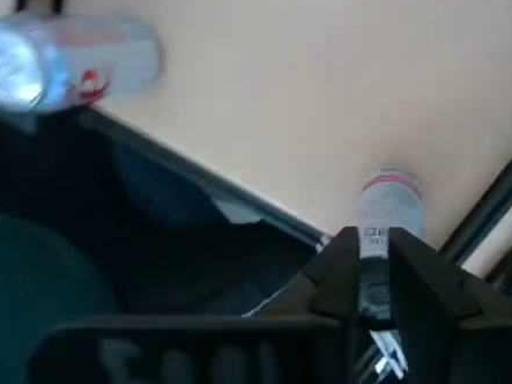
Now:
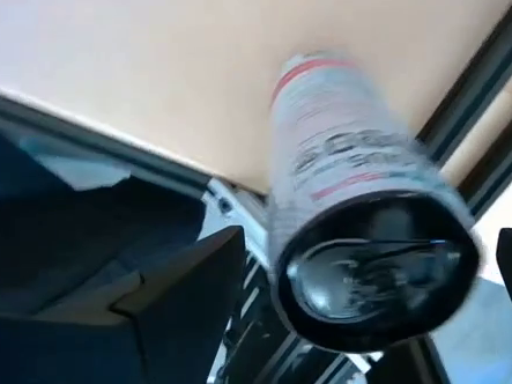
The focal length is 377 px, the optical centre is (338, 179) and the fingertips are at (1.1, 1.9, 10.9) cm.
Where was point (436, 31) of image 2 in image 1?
[469, 160]
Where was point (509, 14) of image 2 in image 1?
out of view
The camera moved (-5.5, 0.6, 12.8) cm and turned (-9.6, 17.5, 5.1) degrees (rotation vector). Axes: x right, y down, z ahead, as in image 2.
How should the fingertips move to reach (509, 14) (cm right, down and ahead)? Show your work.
In image 1: out of view, so can't triangulate
Estimated depth ≈ 21.5 cm
Right of the camera = (x - centre x) × depth / focal length = (509 - 338) × 21.5 / 377 = 9.8 cm
Down from the camera = (y - centre y) × depth / focal length = (14 - 179) × 21.5 / 377 = -9.4 cm
From the fingertips = (right, down, depth) - fingertips = (9.8, -9.4, 21.5) - (1.1, 1.9, 10.9) = (8.7, -11.3, 10.6) cm
Is that point where the fingertips would close? no
